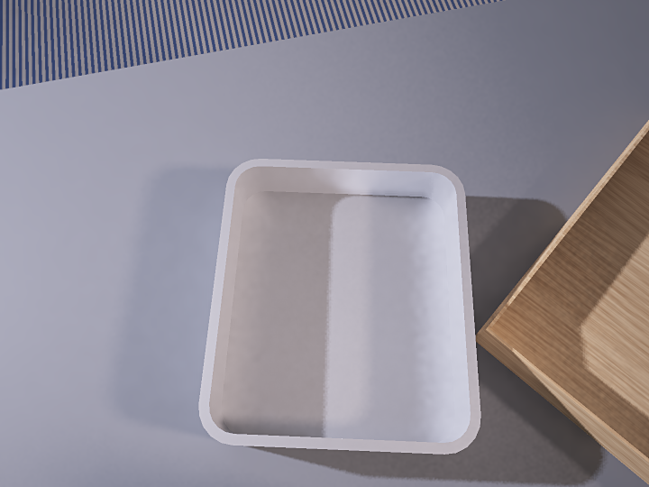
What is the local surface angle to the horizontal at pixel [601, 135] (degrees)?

About 0°.

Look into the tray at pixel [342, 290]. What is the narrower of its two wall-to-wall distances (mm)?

About 114 millimeters.

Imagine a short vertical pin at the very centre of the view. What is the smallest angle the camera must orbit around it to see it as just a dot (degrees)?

About 22°.

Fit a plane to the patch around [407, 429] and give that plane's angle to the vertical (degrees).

About 90°.

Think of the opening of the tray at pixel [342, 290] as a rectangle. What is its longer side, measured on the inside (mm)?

About 131 millimeters.

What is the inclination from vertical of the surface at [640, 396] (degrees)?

About 90°.

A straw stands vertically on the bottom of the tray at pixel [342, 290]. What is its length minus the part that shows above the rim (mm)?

About 28 millimeters.

